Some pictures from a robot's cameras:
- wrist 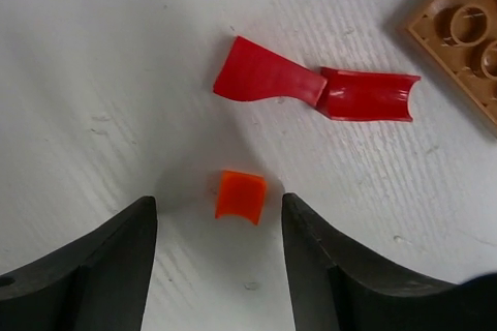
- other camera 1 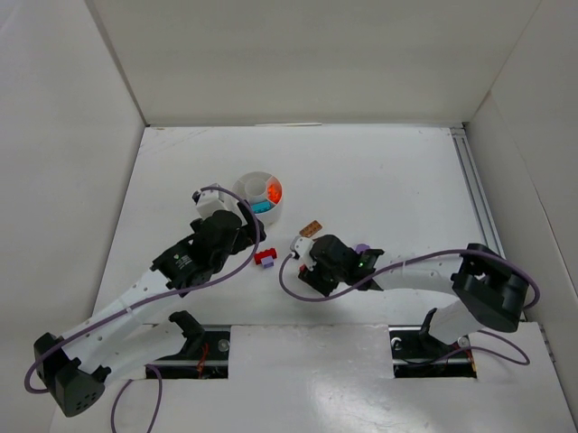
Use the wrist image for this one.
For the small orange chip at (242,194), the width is 1.7 centimetres.
